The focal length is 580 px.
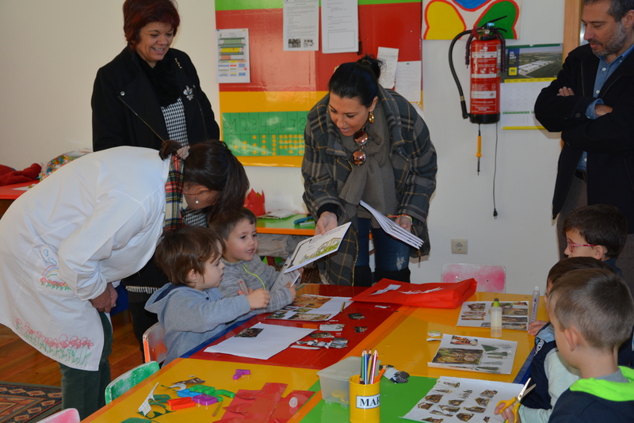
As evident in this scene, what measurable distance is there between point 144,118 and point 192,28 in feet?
6.49

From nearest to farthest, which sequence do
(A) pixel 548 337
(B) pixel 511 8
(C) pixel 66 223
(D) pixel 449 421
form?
(D) pixel 449 421
(A) pixel 548 337
(C) pixel 66 223
(B) pixel 511 8

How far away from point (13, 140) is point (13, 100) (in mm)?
330

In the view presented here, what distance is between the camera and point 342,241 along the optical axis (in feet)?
8.45

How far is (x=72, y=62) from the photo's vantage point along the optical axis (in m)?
4.58

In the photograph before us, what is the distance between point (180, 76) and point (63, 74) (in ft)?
8.04

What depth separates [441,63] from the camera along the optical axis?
3730 mm

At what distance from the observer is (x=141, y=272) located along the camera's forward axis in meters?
2.37

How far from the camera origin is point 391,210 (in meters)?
2.60

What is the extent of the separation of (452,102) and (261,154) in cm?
138

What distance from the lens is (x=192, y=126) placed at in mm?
2725

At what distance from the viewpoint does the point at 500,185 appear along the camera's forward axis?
12.3ft

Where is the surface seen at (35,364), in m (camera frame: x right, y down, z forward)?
(-1.69, 0.92, 3.47)

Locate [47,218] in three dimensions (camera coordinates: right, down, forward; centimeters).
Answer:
(-85, 2, 183)

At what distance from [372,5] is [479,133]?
109 cm

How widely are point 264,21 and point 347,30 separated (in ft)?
2.02

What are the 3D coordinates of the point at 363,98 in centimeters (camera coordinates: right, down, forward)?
(18, -45, 230)

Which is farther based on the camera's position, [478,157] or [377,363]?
[478,157]

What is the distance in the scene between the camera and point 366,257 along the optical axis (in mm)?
2660

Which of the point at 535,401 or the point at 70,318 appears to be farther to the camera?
the point at 70,318

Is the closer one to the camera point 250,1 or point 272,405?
point 272,405

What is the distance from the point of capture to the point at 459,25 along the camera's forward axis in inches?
143

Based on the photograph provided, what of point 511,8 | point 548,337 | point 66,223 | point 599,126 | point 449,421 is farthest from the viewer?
point 511,8
